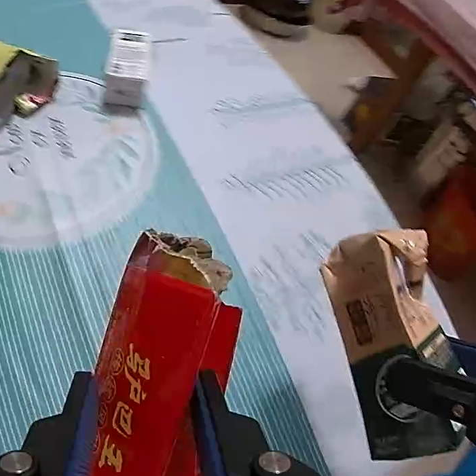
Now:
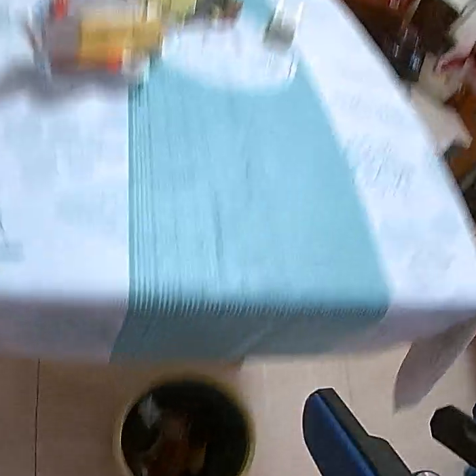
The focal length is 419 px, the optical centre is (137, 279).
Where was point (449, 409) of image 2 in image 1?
moved
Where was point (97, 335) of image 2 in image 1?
out of view
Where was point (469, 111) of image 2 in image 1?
[372, 33]
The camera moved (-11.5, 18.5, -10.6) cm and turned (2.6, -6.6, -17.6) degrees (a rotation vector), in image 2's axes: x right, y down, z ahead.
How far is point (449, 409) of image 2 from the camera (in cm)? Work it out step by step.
Match in image 1: it moved, so can't triangulate
Estimated depth ≈ 15.4 cm
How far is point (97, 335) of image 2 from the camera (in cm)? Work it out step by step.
Match in image 1: out of view, so can't triangulate
Estimated depth ≈ 33.7 cm
